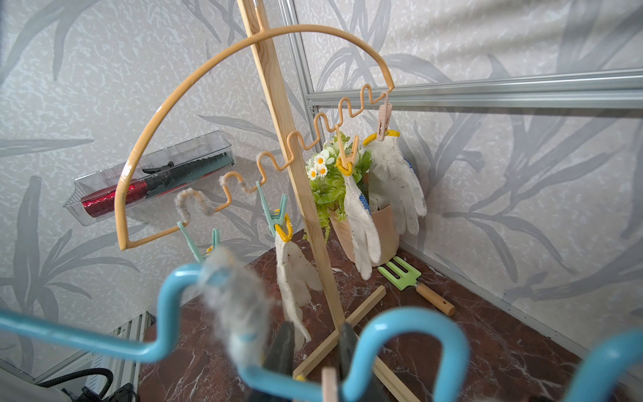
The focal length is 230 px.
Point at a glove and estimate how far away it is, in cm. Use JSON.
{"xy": [394, 183], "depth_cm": 44.2}
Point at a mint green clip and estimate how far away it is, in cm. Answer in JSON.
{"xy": [275, 218], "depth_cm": 29.8}
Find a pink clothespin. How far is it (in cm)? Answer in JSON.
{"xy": [385, 109], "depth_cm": 38.0}
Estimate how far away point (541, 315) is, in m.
0.425
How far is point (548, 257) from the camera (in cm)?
37.9
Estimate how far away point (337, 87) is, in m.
0.629
